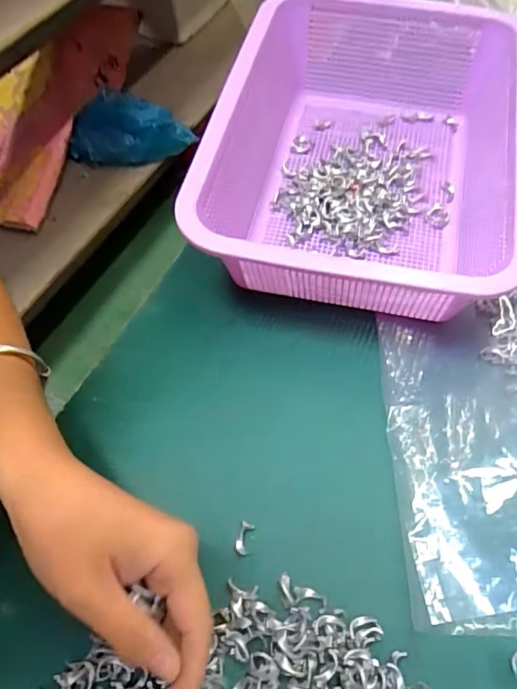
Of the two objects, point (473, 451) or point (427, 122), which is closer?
point (473, 451)

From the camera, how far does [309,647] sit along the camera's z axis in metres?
0.26

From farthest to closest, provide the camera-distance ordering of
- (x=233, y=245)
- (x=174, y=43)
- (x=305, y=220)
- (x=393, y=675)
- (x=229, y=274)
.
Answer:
1. (x=174, y=43)
2. (x=305, y=220)
3. (x=229, y=274)
4. (x=233, y=245)
5. (x=393, y=675)

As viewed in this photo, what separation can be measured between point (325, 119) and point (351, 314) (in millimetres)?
220

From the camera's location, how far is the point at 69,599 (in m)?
0.21

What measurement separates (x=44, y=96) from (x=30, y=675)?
1360 millimetres

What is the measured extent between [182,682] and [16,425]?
14.7 cm

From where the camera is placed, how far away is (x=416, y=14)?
0.43 metres

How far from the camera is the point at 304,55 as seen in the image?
0.47 meters

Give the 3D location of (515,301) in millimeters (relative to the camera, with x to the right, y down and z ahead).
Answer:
(187, -31, 360)

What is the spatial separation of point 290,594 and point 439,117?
428mm

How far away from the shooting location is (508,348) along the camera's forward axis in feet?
1.14

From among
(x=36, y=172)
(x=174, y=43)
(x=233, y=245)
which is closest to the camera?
(x=233, y=245)

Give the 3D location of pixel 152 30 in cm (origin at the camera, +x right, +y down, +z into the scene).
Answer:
(-26.8, -80.7, 141.8)

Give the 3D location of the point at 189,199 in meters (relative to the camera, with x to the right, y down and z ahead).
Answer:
(-0.041, -0.089, 0.328)

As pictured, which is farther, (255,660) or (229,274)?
(229,274)

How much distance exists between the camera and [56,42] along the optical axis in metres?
1.31

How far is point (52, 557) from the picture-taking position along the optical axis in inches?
8.45

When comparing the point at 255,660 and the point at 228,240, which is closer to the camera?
the point at 255,660

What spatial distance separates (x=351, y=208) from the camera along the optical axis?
1.360ft

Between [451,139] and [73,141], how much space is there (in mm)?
1025

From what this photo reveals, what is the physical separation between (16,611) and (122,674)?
0.07m

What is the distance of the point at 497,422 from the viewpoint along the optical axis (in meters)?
0.33
